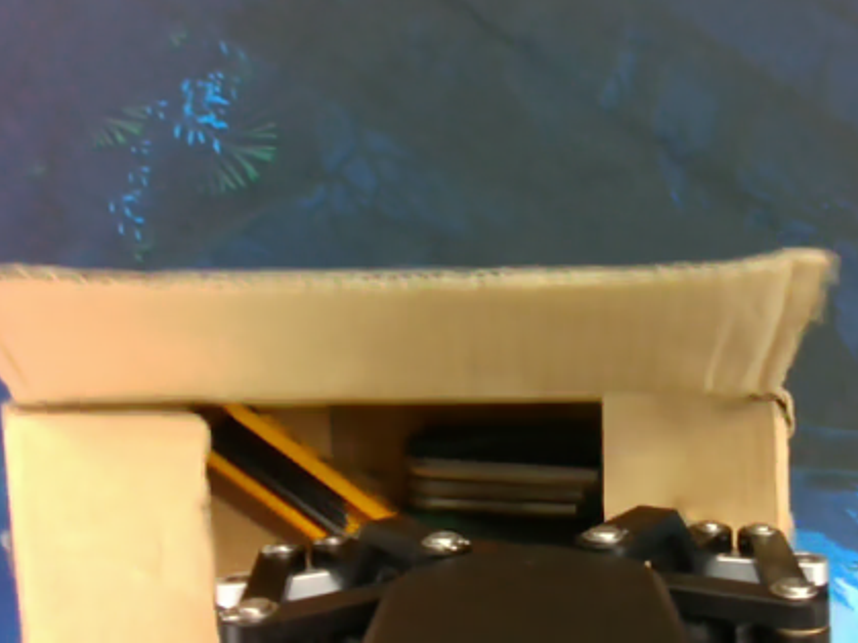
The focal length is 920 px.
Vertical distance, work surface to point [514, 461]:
0.025 m
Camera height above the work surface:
0.389 m
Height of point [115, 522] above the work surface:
0.142 m
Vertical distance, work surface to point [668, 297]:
0.176 m
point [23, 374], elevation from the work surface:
0.174 m
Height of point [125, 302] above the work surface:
0.186 m
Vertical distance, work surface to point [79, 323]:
0.183 m
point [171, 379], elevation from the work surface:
0.172 m
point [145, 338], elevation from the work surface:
0.179 m
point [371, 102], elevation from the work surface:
0.000 m
